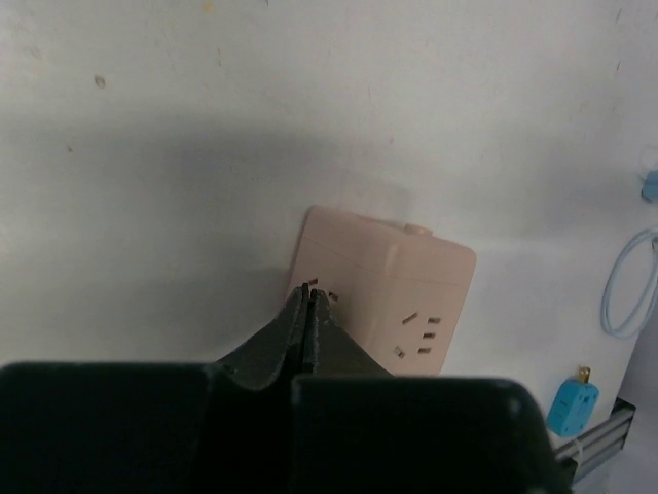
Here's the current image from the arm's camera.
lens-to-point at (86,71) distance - 0.12 m
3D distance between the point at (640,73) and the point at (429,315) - 0.31 m
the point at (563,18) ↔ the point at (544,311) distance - 0.22 m
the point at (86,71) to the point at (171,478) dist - 0.13 m
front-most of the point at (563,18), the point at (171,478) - the point at (171,478)
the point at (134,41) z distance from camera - 0.13 m
